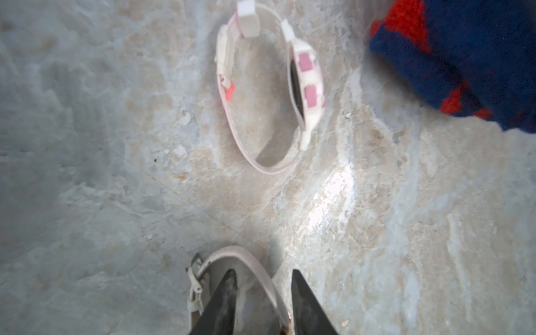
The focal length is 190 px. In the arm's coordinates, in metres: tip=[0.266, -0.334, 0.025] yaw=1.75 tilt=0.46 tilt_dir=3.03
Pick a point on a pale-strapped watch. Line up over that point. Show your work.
Pale-strapped watch: at (258, 271)
Spot straight below the gripper: (262, 269)
Error right in the image ~ -0.002 m
Error up in the image ~ -0.002 m
Image right, in the arm's axes = (cos(yaw), sin(yaw)) = (cos(1.75), sin(1.75)) = (-0.178, 0.984)
Image up, in the arm's axes = (-sin(yaw), cos(yaw)) = (-0.984, -0.178)
Move = error right * image right + error up * image up = -0.002 * (-0.178, 0.984) + (-0.002) * (-0.984, -0.178) = (0.002, -0.002) m
New position = tip + move = (0.266, -0.334) + (0.002, -0.002) = (0.268, -0.336) m
Length of the move = sqrt(0.002**2 + (-0.002)**2) = 0.003 m
Lined up before moving (within 0.02 m)? 0.003 < 0.02, so yes
